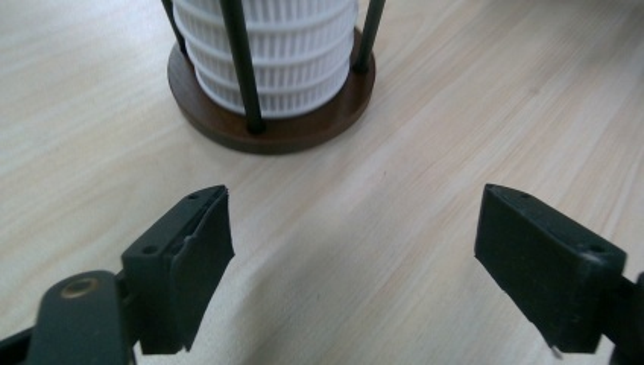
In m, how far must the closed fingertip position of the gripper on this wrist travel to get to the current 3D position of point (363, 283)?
0.041

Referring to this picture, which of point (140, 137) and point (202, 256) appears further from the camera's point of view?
point (140, 137)

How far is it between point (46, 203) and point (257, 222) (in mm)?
90

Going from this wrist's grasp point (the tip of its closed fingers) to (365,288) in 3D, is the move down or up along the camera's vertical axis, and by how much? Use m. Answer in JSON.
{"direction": "down", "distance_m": 0.036}

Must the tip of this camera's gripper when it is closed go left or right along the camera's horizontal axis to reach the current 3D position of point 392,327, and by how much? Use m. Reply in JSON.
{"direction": "right", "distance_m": 0.018}

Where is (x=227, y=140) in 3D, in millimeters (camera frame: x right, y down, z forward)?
(-45, -20, 155)

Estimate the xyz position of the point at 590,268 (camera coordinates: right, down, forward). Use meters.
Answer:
(0.049, 0.016, 0.060)

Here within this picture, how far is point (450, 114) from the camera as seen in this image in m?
0.183

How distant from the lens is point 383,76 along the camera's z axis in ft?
0.630

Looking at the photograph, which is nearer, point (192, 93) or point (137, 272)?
point (137, 272)

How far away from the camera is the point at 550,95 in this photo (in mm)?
197

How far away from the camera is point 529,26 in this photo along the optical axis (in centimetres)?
22.8

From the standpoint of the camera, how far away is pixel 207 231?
0.264 feet

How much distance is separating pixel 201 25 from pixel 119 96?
80 mm

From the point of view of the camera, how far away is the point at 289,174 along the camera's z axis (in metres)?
0.157

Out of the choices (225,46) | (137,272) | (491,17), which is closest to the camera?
(137,272)

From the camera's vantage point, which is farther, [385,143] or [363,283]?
[385,143]

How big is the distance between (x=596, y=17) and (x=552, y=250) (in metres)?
0.267

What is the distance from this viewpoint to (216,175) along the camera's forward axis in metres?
0.153

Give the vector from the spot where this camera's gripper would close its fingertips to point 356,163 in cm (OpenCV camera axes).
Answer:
(0.7, -1.7, 4.9)

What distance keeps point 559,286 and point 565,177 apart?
0.132m

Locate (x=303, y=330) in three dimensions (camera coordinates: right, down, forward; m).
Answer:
(-0.007, 0.056, 0.125)

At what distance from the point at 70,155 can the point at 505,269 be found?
0.180 metres

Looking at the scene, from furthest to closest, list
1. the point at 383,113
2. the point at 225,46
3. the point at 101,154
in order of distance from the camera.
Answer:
1. the point at 383,113
2. the point at 101,154
3. the point at 225,46

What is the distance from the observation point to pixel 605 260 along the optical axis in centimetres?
6.0

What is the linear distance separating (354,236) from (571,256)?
0.294ft

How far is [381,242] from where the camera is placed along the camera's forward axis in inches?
5.70
